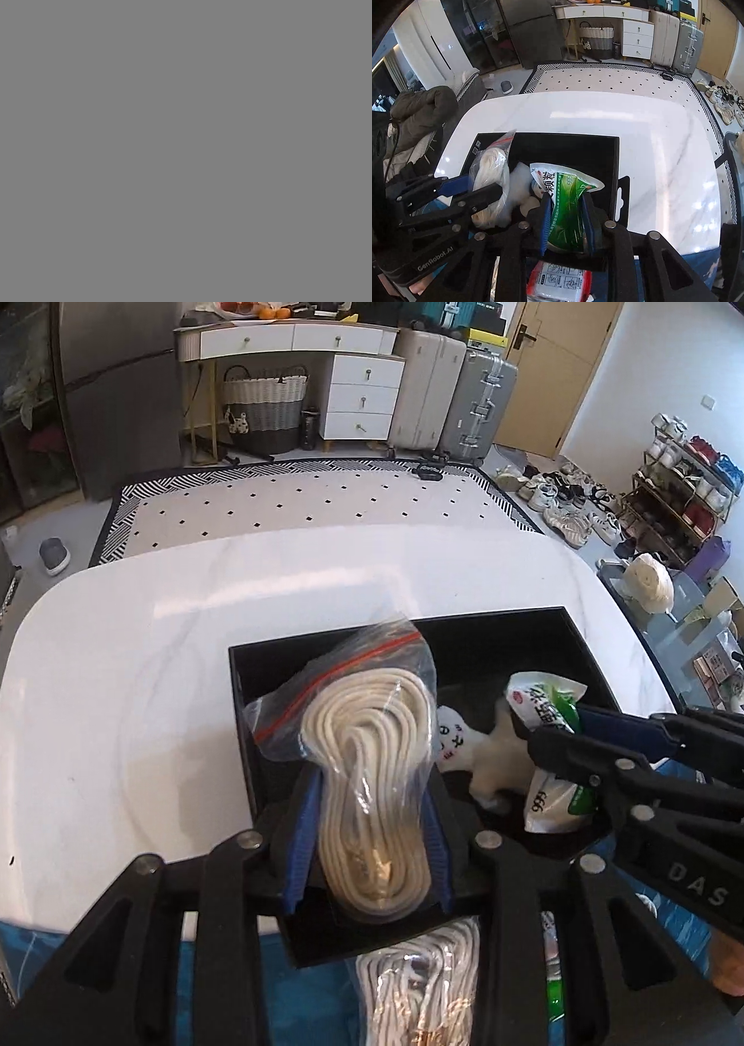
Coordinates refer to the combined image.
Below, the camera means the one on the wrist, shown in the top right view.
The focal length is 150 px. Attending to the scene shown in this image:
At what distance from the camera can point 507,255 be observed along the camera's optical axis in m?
0.051

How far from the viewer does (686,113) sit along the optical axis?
198 millimetres

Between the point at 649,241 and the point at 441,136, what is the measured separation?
874 mm

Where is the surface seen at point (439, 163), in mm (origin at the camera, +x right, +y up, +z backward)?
(-273, -23, -260)

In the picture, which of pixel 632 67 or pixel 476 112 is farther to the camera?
pixel 632 67

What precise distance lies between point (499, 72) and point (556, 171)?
2.046 metres

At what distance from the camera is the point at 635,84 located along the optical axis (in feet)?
3.517

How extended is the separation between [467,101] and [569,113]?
33.93 inches

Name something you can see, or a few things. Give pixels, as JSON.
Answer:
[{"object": "dark jacket", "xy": [420, 110]}]

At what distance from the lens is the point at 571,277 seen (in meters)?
0.101

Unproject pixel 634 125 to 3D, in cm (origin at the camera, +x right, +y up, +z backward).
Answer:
(11.7, 4.1, -20.5)

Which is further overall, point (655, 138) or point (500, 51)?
point (500, 51)

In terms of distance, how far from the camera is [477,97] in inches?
35.12

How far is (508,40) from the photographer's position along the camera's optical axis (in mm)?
1299

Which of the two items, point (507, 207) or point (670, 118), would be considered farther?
point (670, 118)

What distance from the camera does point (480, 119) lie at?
0.296 m

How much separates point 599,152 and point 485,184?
10.8 centimetres

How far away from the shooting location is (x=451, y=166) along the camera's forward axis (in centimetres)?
24.4
